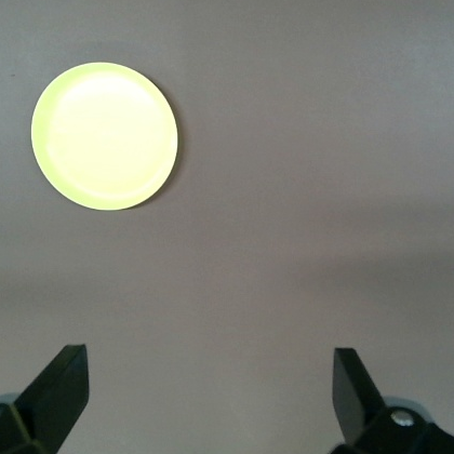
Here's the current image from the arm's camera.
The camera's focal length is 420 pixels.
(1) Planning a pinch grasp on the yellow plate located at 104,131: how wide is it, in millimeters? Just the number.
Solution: 183
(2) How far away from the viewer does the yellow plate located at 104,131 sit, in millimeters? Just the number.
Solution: 534
